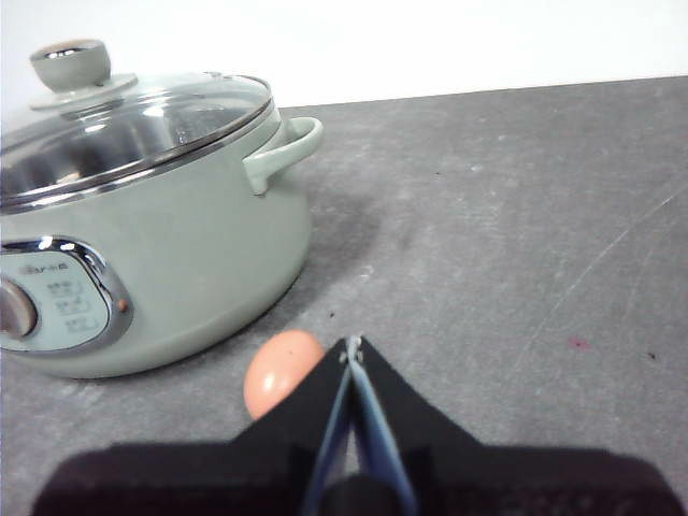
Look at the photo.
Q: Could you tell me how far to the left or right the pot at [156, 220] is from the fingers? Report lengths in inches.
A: Left: 4.2 inches.
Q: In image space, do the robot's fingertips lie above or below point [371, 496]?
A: Above.
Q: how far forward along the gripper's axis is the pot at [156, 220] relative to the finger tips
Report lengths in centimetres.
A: 13.9 centimetres.
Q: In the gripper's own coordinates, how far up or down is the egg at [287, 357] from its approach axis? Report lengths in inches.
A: Down: 2.9 inches.
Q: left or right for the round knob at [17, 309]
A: Left.
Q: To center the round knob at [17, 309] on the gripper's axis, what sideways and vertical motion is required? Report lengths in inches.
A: Left: 7.1 inches and down: 1.9 inches.
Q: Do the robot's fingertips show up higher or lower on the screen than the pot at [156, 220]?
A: Lower.
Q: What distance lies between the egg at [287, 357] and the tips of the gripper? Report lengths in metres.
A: 0.137 metres.
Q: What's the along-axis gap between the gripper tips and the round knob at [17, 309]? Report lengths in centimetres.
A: 11.9 centimetres.
